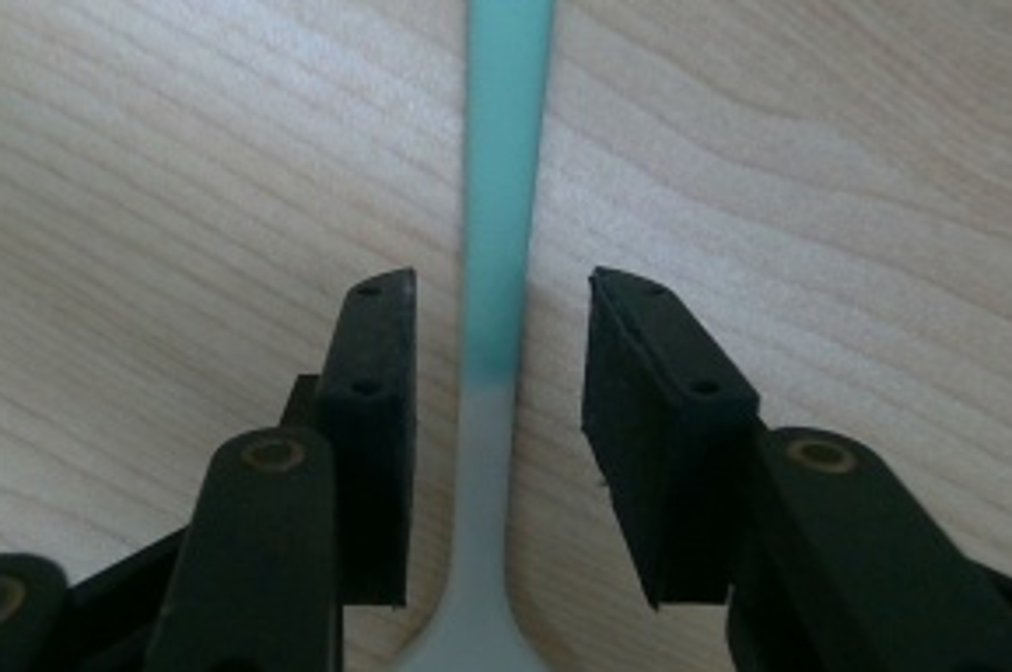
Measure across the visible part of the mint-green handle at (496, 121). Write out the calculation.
Physical size ≈ 1.3 cm
Opposite edges: (467, 120), (541, 123)
Apparent size = √((541 - 467)² + (123 - 120)²) = 74 px
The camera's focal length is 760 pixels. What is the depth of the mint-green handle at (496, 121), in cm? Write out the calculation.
Depth = focal length × physical size / apparent size = 760 × 1.3 / 74 = 13.4 cm
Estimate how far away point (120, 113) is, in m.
0.13
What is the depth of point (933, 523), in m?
0.06
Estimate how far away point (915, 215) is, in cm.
13.4
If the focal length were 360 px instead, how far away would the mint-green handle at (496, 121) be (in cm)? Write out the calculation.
Depth = focal length × physical size / apparent size = 360 × 1.3 / 74 = 6.3 cm
